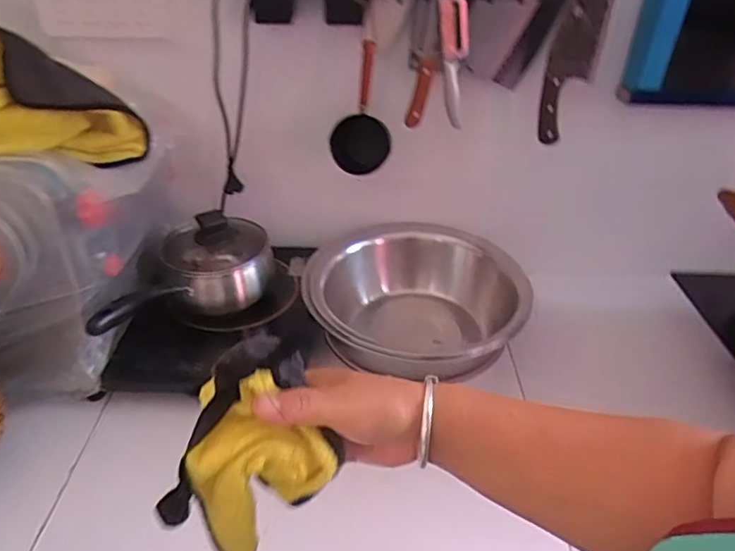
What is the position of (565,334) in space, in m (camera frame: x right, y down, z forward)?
(0.381, 0.113, 1.089)

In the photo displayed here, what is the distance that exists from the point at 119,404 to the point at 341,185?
0.519 m

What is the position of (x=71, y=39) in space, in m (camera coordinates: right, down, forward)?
(-0.454, -0.362, 0.847)

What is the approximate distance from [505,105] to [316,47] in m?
0.322

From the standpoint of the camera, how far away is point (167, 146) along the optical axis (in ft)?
2.671

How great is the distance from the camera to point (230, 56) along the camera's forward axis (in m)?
0.834

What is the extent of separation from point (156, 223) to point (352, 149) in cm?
37.2

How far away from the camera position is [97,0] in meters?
0.820

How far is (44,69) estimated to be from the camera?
2.212ft

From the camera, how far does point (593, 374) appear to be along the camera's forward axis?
1.092 m

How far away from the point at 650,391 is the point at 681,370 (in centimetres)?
6.8

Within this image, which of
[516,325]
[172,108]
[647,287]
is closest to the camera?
[516,325]

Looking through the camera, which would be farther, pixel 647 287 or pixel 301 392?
pixel 647 287

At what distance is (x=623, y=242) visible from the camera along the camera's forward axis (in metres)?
1.026

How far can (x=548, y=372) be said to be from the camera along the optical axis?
110.4cm

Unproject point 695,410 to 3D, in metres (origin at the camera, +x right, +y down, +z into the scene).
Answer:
(0.615, 0.252, 1.068)

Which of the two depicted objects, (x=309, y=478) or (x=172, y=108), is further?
(x=172, y=108)

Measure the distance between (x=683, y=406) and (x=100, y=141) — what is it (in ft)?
3.579

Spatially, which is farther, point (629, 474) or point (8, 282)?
point (8, 282)

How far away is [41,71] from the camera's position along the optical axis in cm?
67.3

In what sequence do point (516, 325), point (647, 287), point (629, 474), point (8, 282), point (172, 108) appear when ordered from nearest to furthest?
point (629, 474), point (8, 282), point (516, 325), point (172, 108), point (647, 287)

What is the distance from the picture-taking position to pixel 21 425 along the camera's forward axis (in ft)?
2.521

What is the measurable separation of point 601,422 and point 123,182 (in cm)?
58.0
